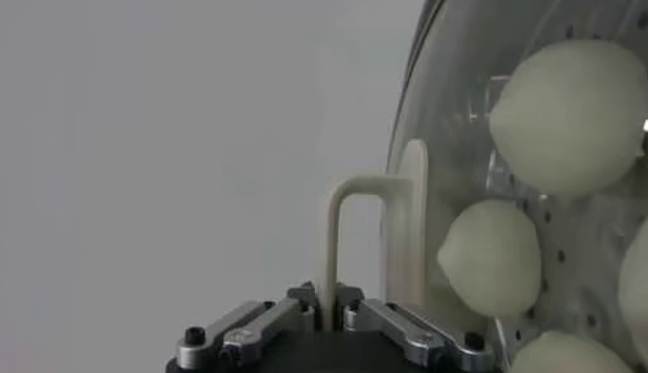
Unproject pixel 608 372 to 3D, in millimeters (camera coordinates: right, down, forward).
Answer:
(127, 83, 193)

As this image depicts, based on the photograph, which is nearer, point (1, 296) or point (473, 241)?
point (473, 241)

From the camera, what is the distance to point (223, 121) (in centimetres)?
49.4

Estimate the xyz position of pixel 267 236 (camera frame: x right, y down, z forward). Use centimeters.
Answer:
(-6.6, 5.9, 49.9)

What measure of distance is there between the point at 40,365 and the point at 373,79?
0.514 meters

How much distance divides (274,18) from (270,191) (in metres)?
0.203

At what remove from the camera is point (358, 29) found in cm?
50.4

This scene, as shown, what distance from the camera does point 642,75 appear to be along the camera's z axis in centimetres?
19.8

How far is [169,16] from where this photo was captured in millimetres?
482

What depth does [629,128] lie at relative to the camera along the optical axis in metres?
0.194

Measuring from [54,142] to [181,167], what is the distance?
144 mm

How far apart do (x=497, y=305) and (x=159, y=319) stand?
38.5 cm

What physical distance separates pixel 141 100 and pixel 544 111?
16.70 inches

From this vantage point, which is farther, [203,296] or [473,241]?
[203,296]

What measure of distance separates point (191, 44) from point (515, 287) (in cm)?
41.8

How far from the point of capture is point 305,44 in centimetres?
50.0

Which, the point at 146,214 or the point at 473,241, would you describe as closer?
the point at 473,241

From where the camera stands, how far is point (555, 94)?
8.00 inches

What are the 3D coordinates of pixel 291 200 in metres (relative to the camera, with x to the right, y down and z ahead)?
(-0.039, 0.017, 0.501)

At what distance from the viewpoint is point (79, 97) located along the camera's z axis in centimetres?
47.1

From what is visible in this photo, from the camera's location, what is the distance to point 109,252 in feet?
1.589
